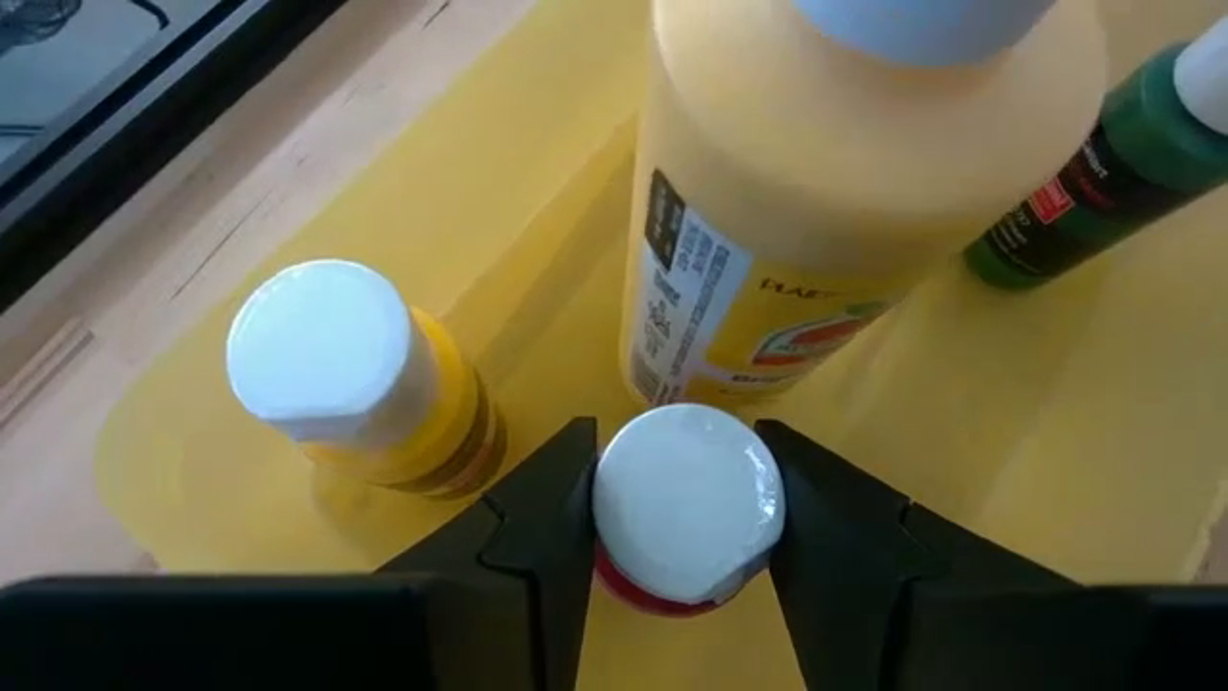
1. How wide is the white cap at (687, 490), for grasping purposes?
26 mm
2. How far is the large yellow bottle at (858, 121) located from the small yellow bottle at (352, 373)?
71 mm
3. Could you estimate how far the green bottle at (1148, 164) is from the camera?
142 mm
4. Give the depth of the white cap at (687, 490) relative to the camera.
84 mm
